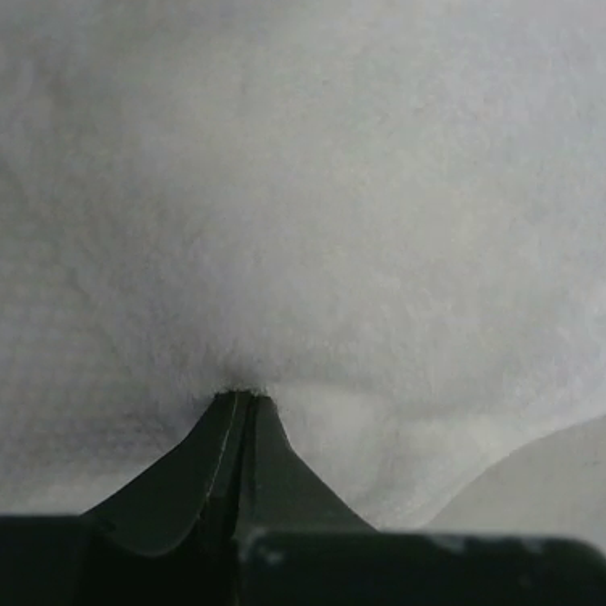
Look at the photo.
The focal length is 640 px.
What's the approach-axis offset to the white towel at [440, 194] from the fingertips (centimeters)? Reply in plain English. Along where the gripper points, the separation between its tips and the white towel at [440, 194] is 3.4cm.
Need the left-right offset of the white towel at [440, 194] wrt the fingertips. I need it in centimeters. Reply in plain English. Laterally, the white towel at [440, 194] lies away from the gripper tips by 4.3cm right.
